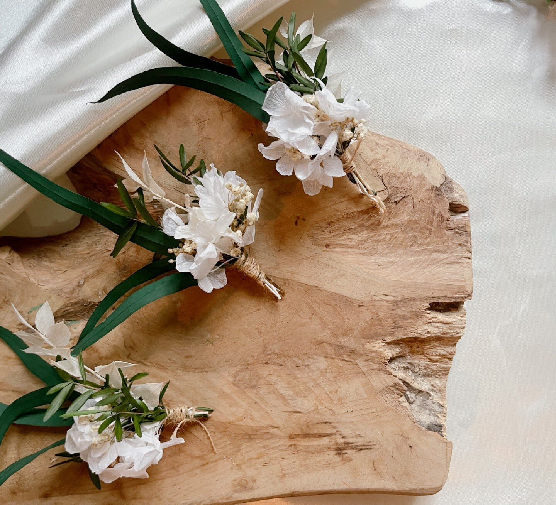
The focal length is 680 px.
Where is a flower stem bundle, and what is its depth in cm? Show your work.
Pixel: (205, 221)
Edges: (118, 154), (278, 299)
Span in pixels = √((278 - 118)² + (299 - 154)²) = 216 px
True span ≈ 11.5 cm
Depth = focal length × true span / span in pixels = 680 × 11.5 / 216 = 36.2 cm
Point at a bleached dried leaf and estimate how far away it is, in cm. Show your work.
Pixel: (44, 318)
Edges: (41, 333), (47, 300)
Span in pixels = √((47 - 41)² + (333 - 300)²) = 34 px
True span ≈ 1.8 cm
Depth = focal length × true span / span in pixels = 680 × 1.8 / 34 = 36.0 cm
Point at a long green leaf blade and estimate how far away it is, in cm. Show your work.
Pixel: (198, 81)
Edges: (112, 88), (263, 97)
Span in pixels = √((263 - 112)² + (97 - 88)²) = 151 px
True span ≈ 8.4 cm
Depth = focal length × true span / span in pixels = 680 × 8.4 / 151 = 37.8 cm
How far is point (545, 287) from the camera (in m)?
0.47
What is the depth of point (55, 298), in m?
0.39
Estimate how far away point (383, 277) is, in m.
0.39
